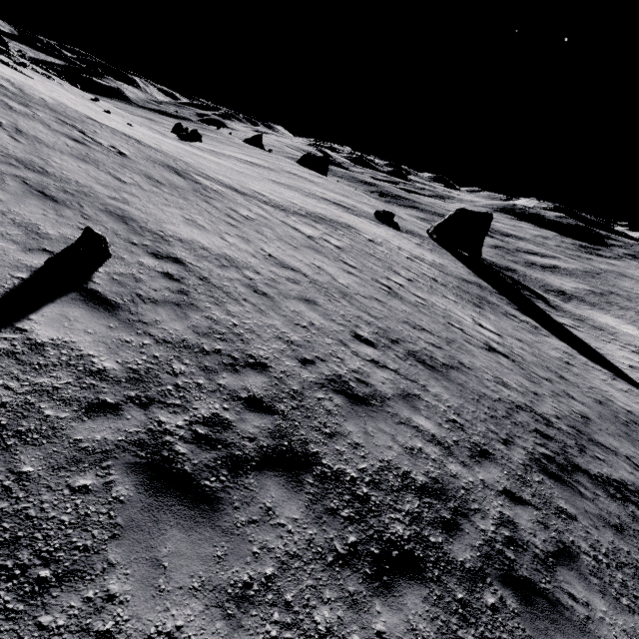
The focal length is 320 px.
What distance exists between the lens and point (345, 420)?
21.5ft

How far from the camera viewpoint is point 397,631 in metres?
4.00

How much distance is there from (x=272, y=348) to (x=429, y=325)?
8.49 metres

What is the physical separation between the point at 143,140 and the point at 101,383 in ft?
68.7

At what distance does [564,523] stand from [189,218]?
13.6 meters

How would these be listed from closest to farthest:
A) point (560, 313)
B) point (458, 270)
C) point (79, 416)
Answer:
1. point (79, 416)
2. point (458, 270)
3. point (560, 313)

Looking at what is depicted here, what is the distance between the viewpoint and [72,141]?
12.1 meters

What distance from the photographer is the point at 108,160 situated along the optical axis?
12336 millimetres

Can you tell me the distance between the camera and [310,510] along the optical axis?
4.72 meters

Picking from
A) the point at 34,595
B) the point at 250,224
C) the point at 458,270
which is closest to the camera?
the point at 34,595

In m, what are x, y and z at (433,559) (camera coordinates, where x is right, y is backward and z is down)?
(1.77, -4.95, 3.72)

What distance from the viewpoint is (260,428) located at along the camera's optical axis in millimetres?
5480

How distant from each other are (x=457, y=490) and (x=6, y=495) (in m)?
6.90

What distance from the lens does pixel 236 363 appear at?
6469 millimetres

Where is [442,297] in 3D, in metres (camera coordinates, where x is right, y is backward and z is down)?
(7.37, -19.09, -1.34)

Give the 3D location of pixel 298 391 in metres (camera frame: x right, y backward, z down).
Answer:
(-0.44, -6.61, 1.50)

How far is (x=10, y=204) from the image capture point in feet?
23.3

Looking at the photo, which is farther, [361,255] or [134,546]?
[361,255]

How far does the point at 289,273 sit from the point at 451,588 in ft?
30.3

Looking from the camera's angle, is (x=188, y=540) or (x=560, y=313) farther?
(x=560, y=313)

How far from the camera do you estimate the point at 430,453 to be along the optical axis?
6875 mm

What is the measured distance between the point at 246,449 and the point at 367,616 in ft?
8.65

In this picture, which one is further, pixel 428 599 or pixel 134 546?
pixel 428 599
